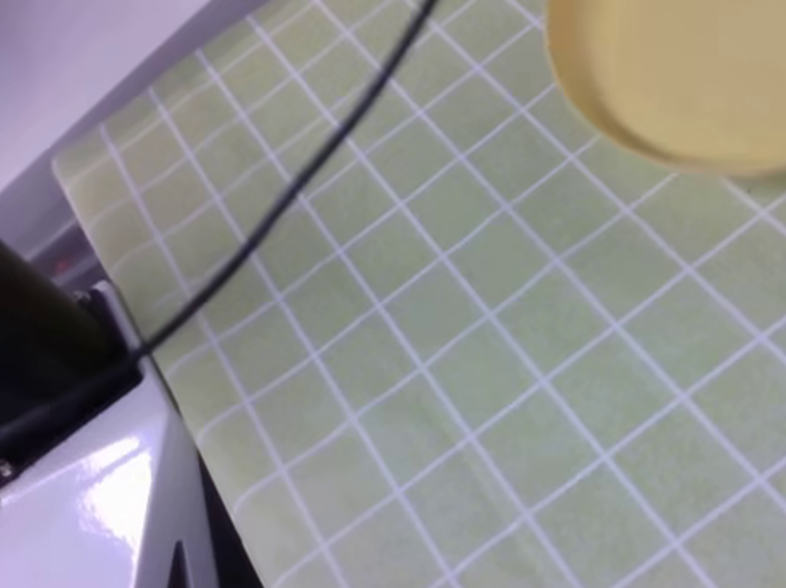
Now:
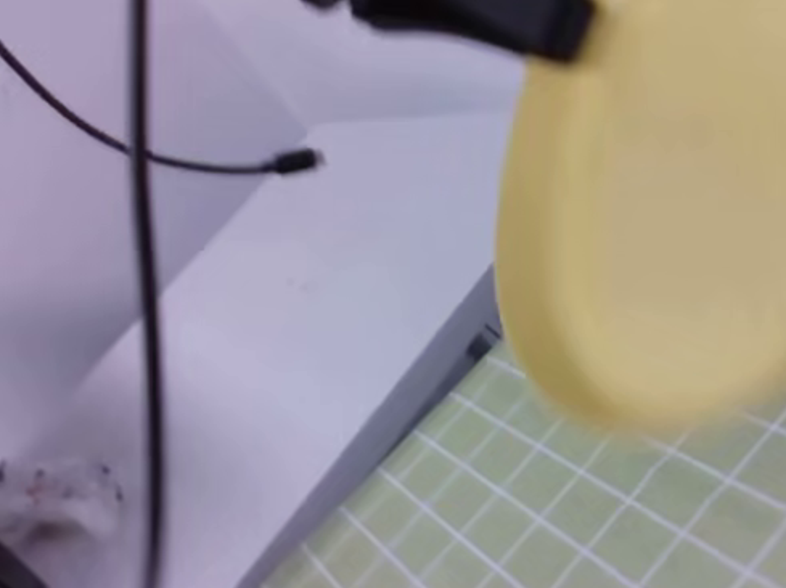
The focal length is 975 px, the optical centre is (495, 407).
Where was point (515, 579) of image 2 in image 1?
[437, 127]
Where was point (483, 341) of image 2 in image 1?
out of view
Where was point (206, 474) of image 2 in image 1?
out of view
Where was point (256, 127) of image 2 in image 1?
out of view
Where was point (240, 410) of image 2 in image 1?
out of view
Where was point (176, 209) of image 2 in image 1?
out of view
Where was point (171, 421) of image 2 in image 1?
out of view
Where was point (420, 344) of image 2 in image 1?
out of view
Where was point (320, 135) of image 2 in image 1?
out of view
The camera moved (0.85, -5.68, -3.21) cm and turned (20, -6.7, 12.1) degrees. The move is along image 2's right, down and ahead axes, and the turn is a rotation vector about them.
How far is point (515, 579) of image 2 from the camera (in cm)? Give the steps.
Same point in image 1: (437, 127)
Lens distortion: small
Without the rotation = (437, 127) rotated by (-20, 6.7, -12.1) degrees = (532, 479)
Parallax in y = 479 − 579 = -100 px
Pixels from centre = 479 − 407 = 72 px
Depth = (focal length × move down − pixels from centre × move ahead) / parallax = (975 × (-5.68) − 72 × (-3.21)) / (-100) = (-5538 − (-231.12)) / (-100) = -5306.88 / (-100) = 53.1 cm
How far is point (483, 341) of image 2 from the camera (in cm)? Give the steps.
Same point in image 1: out of view, so can't triangulate
Estimated depth ≈ 74.8 cm
